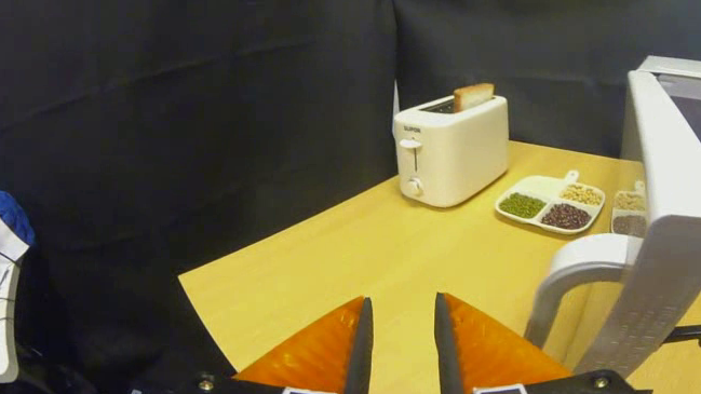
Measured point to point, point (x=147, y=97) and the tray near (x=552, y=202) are 771 millimetres apart.
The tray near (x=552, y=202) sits 475 millimetres from the camera.
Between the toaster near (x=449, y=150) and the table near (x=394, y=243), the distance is 168 millimetres.
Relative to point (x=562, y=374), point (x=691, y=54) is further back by 316 millimetres.
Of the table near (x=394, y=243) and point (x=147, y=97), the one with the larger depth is point (x=147, y=97).
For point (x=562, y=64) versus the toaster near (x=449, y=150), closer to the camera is the toaster near (x=449, y=150).
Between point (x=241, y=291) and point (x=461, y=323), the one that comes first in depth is point (x=461, y=323).
